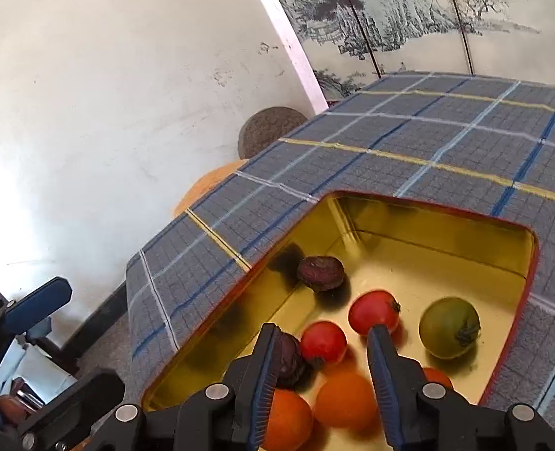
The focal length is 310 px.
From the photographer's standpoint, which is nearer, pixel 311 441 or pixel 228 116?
pixel 311 441

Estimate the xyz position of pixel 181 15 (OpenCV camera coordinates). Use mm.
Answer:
(-543, -1105, 1294)

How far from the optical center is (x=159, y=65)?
135.3cm

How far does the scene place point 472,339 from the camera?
0.435ft

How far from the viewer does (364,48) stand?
1234 mm

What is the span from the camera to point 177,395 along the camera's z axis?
7.69 inches

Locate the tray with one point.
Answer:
[444, 239]

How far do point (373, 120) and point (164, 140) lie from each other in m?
1.31

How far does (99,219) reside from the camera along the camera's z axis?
1457 millimetres

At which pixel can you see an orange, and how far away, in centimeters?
(346,401), 14.5 centimeters

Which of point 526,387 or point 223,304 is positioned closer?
point 526,387

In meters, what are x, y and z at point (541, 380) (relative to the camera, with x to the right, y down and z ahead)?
(0.144, 0.084, 0.107)

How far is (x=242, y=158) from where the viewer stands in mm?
1656

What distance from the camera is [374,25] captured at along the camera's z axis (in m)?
1.09

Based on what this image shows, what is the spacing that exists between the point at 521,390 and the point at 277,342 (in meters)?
0.14

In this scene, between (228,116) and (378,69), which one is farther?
(228,116)

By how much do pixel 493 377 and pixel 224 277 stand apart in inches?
10.70

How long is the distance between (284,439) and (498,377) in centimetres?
12.8

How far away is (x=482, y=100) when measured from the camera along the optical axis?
372 millimetres
